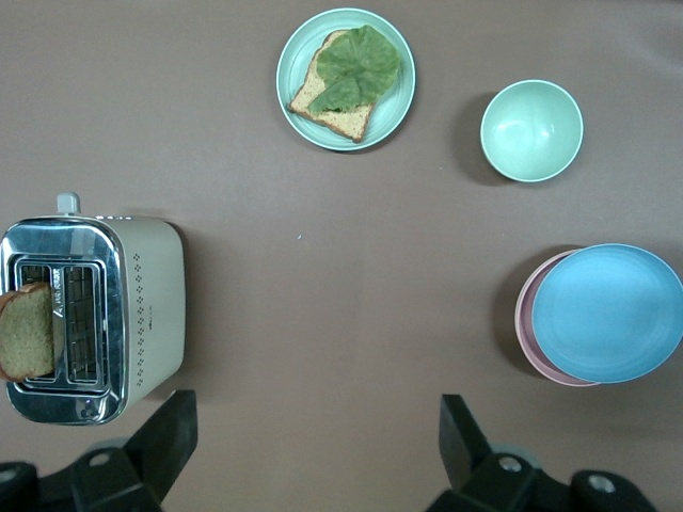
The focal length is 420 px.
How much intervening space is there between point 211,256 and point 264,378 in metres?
0.208

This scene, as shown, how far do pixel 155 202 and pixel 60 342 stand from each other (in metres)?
0.246

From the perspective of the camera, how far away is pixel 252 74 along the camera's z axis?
615 mm

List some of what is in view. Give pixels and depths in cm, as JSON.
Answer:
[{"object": "blue plate", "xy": [607, 312], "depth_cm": 58.2}]

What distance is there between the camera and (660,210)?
601 mm

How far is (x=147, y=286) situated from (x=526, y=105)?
565 mm

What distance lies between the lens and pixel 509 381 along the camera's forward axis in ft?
2.075

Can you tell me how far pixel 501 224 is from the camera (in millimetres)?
614

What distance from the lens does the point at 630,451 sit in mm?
630

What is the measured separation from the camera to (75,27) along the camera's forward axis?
62.3 centimetres

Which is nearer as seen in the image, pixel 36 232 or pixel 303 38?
pixel 36 232

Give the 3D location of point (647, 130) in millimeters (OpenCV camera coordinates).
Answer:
(436, -188, 591)

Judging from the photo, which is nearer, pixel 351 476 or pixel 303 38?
pixel 303 38

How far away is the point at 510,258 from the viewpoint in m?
0.618

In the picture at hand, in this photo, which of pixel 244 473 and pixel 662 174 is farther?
pixel 244 473

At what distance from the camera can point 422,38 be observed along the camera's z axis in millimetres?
597

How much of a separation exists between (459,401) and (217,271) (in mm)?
556

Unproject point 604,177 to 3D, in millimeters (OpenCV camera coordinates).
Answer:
(380, -122, 600)
